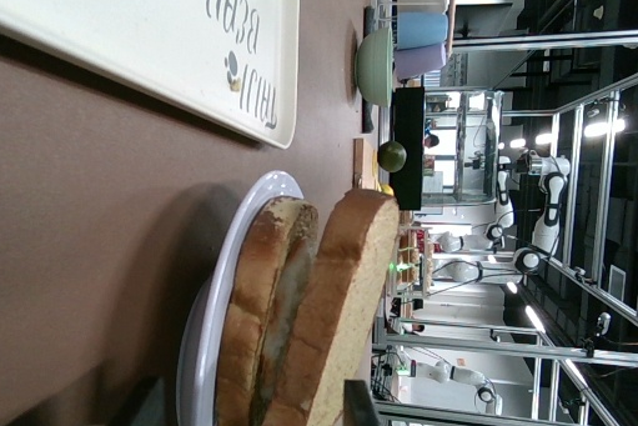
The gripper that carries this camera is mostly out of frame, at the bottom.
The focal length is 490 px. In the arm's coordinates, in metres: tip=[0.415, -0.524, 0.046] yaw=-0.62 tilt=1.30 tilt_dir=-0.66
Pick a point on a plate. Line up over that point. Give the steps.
Plate: pixel (200, 372)
Spot straight below the gripper: (195, 409)
Error right in the picture ≈ 0.004 m
Error up in the picture ≈ 0.013 m
Picture right, in the arm's axes = (cos(yaw), sin(yaw)) = (cos(-0.62), sin(-0.62)) = (0.814, -0.581)
Picture up, in the arm's axes = (-sin(yaw), cos(yaw)) = (0.581, 0.814)
Move = error right × picture right + error up × picture up = 0.004 × (0.814, -0.581) + 0.013 × (0.581, 0.814) = (0.011, 0.008) m
New position = tip + move = (0.415, -0.524) + (0.011, 0.008) = (0.426, -0.516) m
Length of the move = √(0.011² + 0.008²) = 0.014 m
Already lined up (within 0.02 m)? 0.014 < 0.02, so yes
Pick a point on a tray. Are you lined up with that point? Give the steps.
Tray: pixel (181, 15)
Spot straight below the gripper: (195, 409)
Error right in the picture ≈ 0.060 m (measured in the arm's xy plane; from this camera angle, the point appears left of the landing spot)
Error up in the picture ≈ 0.153 m
Picture right, in the arm's axes = (cos(yaw), sin(yaw)) = (cos(-0.62), sin(-0.62)) = (0.814, -0.581)
Picture up, in the arm's axes = (-sin(yaw), cos(yaw)) = (0.581, 0.814)
Move = error right × picture right + error up × picture up = 0.060 × (0.814, -0.581) + 0.153 × (0.581, 0.814) = (0.138, 0.090) m
New position = tip + move = (0.415, -0.524) + (0.138, 0.090) = (0.553, -0.434) m
Length of the move = √(0.138² + 0.090²) = 0.165 m
Lined up (within 0.02 m)? 0.165 ≥ 0.02, so no
